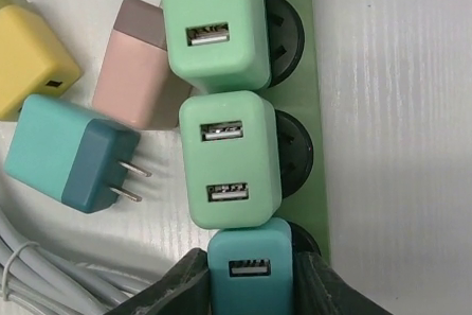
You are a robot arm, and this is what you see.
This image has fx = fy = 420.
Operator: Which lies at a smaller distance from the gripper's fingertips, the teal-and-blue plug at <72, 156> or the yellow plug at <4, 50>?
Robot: The teal-and-blue plug
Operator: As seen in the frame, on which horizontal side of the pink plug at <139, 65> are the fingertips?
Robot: Right
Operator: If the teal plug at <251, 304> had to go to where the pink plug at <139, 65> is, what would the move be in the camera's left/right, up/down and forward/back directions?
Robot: Left by 4.3 centimetres, up by 8.3 centimetres, forward by 3.2 centimetres
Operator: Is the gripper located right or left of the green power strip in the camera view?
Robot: Left
